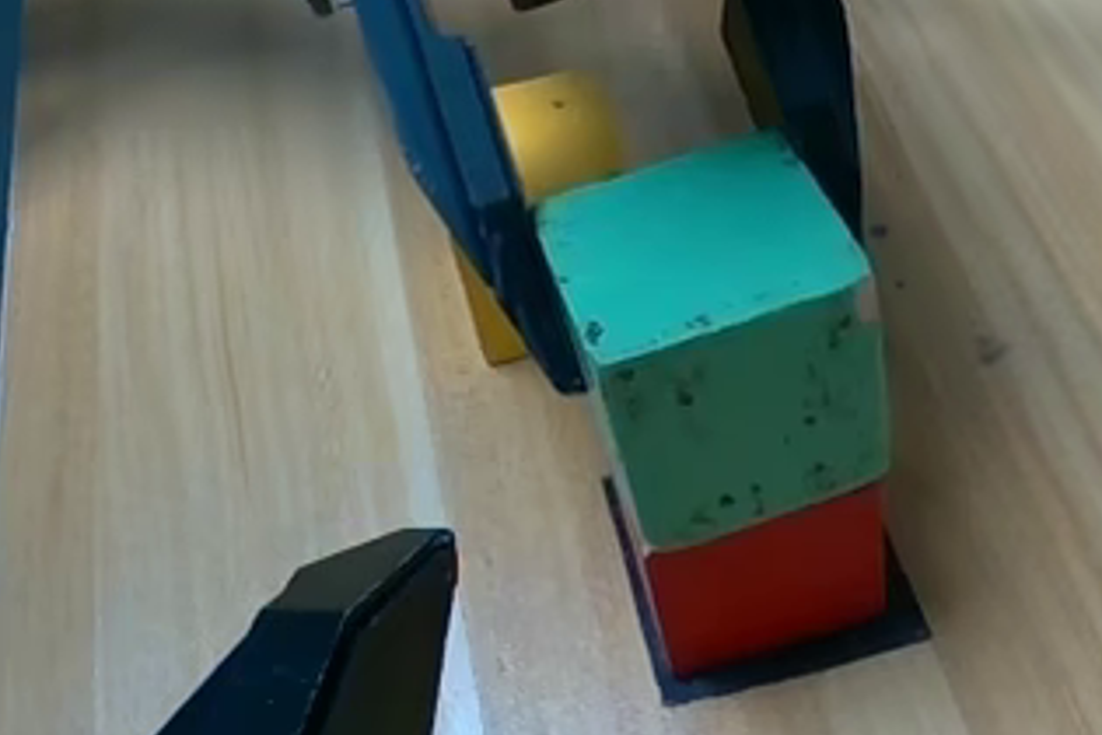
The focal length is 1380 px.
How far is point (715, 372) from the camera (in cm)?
19.2
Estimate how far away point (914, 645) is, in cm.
24.5
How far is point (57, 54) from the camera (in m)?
0.375
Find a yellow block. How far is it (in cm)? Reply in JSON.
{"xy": [557, 117], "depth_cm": 28.0}
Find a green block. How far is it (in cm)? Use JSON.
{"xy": [715, 274], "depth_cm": 19.4}
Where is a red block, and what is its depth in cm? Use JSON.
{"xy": [799, 579], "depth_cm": 23.2}
